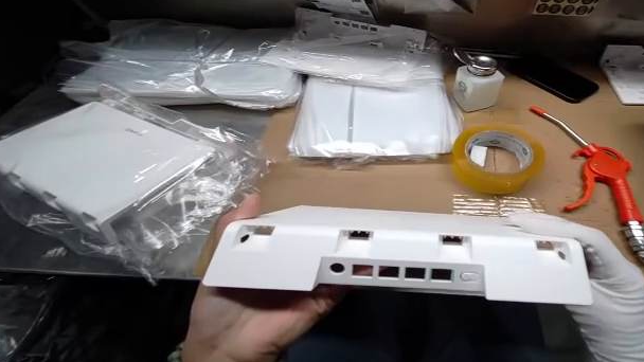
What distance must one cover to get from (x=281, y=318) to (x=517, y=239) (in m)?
0.16

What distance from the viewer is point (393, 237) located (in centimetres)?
21.9

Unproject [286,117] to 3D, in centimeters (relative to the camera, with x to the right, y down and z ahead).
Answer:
(-4.9, -12.4, 51.4)

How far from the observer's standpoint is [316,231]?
232mm

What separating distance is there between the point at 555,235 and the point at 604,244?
0.106 ft

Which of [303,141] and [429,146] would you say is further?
[303,141]

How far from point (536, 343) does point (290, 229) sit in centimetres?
43.2

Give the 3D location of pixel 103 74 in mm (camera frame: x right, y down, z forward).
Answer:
(-297, -206, 558)

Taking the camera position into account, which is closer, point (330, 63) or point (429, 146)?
point (429, 146)

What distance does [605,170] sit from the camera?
0.34 metres

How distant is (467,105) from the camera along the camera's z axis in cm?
44.6

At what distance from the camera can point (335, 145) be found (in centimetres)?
44.0

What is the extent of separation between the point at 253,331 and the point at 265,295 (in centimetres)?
2.4

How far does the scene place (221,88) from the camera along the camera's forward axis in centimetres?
51.0

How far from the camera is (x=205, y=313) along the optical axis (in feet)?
0.79

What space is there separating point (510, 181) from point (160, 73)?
526 millimetres

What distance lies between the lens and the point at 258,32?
0.57 metres

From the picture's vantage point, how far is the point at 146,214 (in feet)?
1.44

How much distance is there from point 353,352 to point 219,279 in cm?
40.8

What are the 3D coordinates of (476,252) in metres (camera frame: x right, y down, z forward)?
(0.098, 0.062, 0.205)
